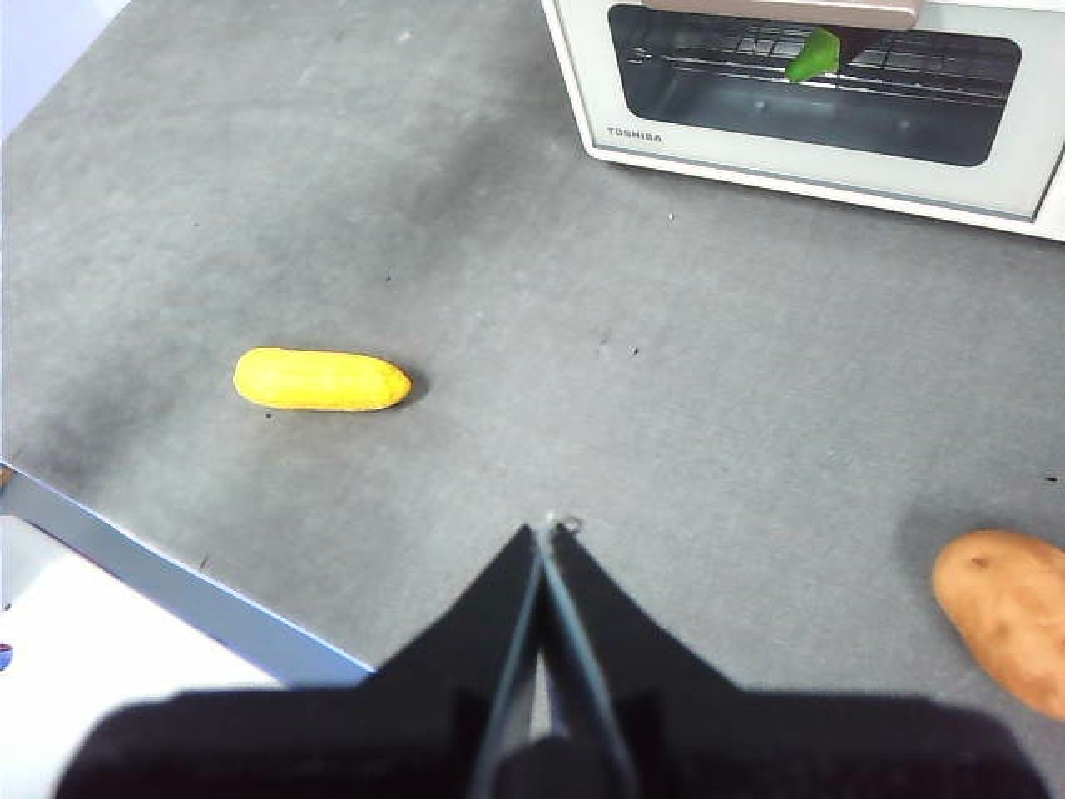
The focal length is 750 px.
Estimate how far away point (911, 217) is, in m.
0.504
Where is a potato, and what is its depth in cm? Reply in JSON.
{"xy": [1007, 618], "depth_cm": 34.0}
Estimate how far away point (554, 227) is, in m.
0.576
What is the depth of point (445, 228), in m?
0.603
